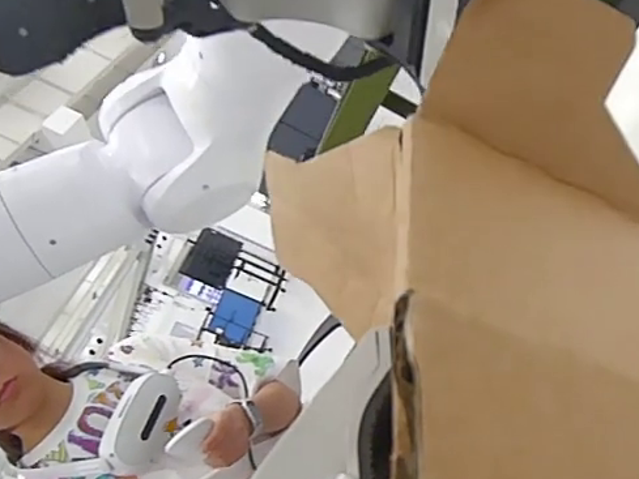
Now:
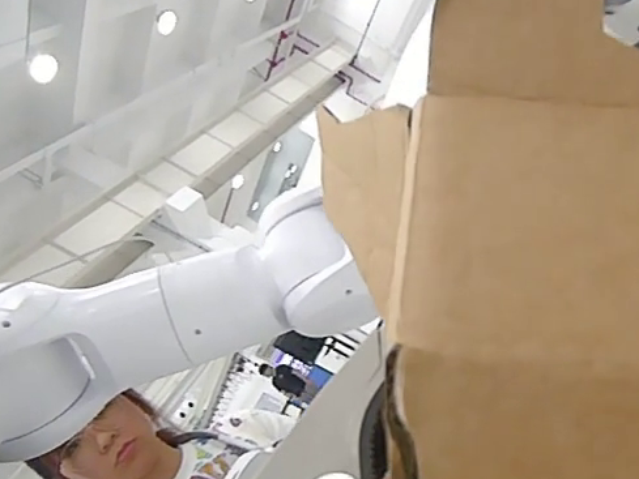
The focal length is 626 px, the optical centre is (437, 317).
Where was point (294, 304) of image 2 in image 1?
[154, 203]
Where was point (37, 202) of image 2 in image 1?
out of view
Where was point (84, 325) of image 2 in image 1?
out of view
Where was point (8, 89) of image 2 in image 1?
out of view
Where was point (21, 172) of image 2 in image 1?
out of view
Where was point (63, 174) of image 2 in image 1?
out of view
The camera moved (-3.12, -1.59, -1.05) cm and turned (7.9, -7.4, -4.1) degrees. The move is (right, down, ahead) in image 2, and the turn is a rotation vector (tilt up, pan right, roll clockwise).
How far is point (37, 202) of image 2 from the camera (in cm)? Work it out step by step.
Same point in image 1: out of view, so can't triangulate
Depth by eye ≈ 514.1 cm
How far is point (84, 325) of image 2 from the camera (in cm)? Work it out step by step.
Same point in image 1: out of view, so can't triangulate
Depth by eye ≈ 49.0 cm
